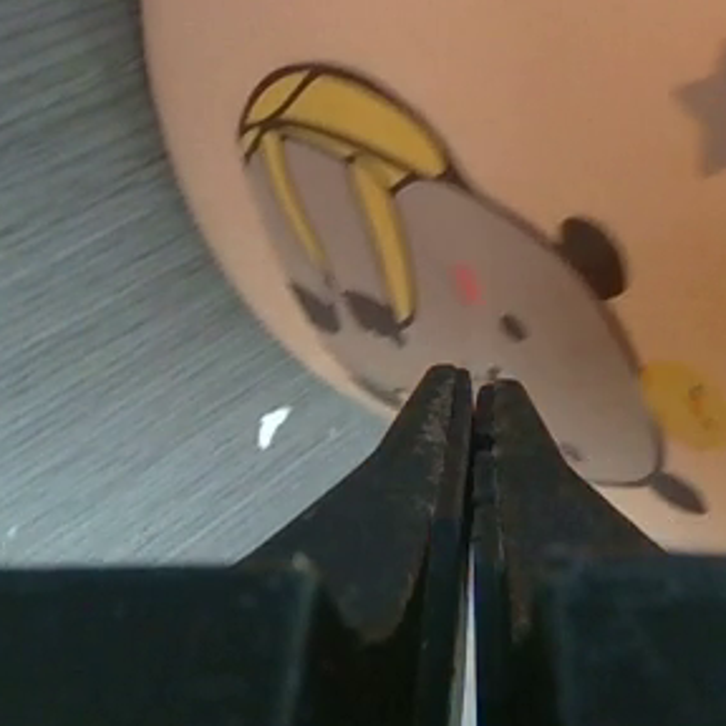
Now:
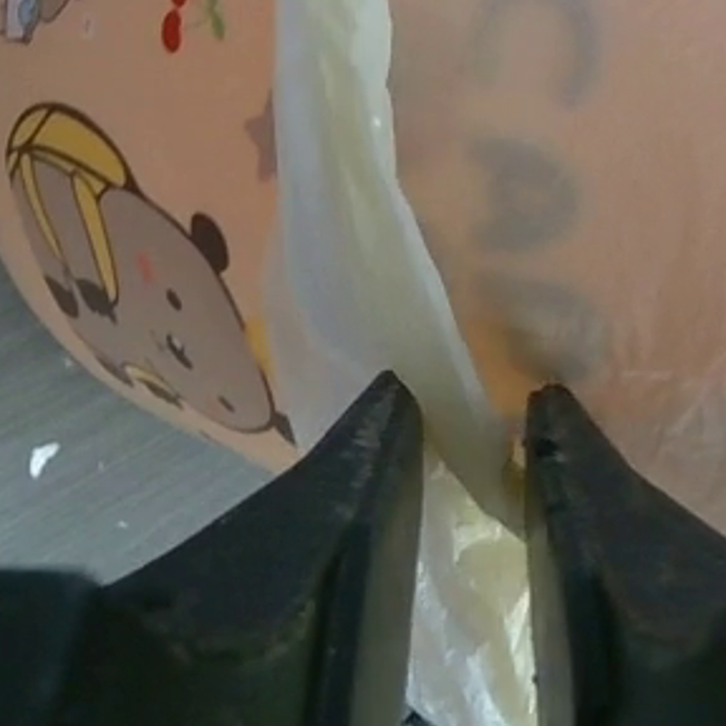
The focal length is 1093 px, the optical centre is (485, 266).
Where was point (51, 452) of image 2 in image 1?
[281, 418]
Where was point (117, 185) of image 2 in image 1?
moved
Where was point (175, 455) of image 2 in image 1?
hidden
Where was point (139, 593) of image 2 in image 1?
on the gripper
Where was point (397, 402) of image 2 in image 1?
on the gripper
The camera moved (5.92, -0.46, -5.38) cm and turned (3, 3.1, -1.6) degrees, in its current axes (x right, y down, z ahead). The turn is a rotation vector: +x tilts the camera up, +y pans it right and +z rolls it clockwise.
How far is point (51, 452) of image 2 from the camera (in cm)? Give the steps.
Match in image 1: (281, 418)
Lens distortion: small
Without the rotation = (281, 418) rotated by (-3, -3.1, 1.6) degrees = (212, 472)
Disparity in x = 212 - 51 = 161 px
Pixels from centre = 212 - 485 = -273 px
Depth = (focal length · move right - pixels from centre · move ahead) / disparity = (1093 · 5.92 - (-273) · (-5.38)) / 161 = (6470.56 - 1468.74) / 161 = 5001.82 / 161 = 31.1 cm
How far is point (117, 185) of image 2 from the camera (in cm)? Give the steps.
Match in image 1: it moved, so can't triangulate
Estimated depth ≈ 20.4 cm
